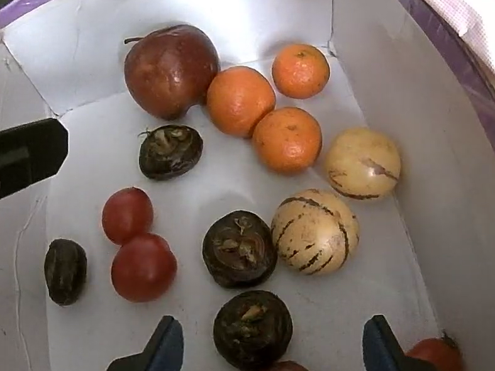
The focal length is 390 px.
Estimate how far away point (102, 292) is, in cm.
23.3
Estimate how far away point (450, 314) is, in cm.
19.2
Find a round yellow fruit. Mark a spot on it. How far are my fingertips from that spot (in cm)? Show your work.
Where the fingertips would meet: pixel (273, 336), depth ≈ 12.9 cm
Round yellow fruit: pixel (314, 230), depth ≈ 19.8 cm
Ahead = object depth - fingertip depth = 19.8 - 12.9 = 6.9 cm
Right of the fingertips ≈ 2.1 cm
Down from the fingertips ≈ -3.6 cm
Total distance = √(ahead² + right² + down²) = √(6.9² + 2.1² + (-3.6)²) = 8.1 cm
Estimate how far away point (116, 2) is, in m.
0.222
